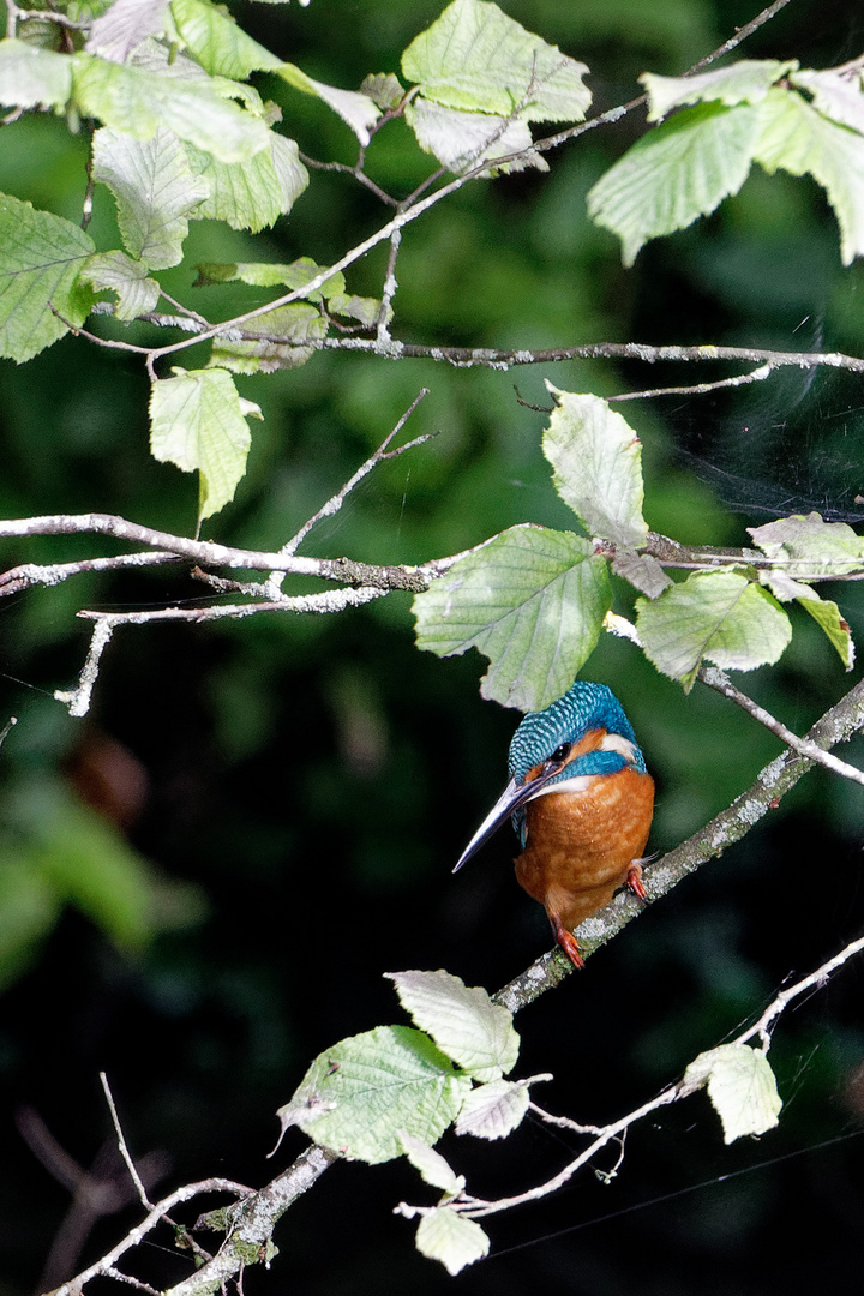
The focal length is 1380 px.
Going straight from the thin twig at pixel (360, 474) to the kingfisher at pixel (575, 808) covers 17 centimetres.
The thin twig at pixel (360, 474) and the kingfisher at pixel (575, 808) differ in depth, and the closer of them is the thin twig.
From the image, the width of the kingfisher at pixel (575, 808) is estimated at 6 centimetres.
